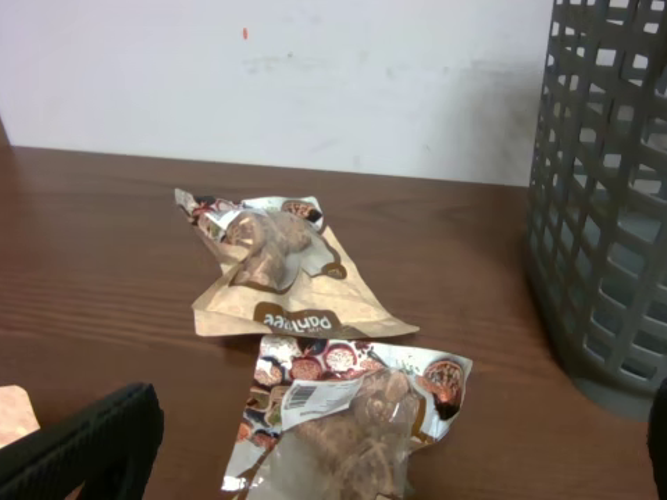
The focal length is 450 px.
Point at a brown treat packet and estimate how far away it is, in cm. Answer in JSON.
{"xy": [353, 402], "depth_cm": 24.8}
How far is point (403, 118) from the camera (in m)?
0.581
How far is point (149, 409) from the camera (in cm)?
8.8
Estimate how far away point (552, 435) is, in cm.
28.4
